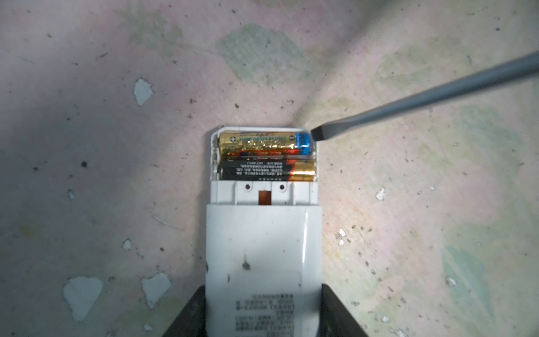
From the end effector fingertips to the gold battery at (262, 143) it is 3 inches.
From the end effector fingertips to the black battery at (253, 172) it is 2 inches.
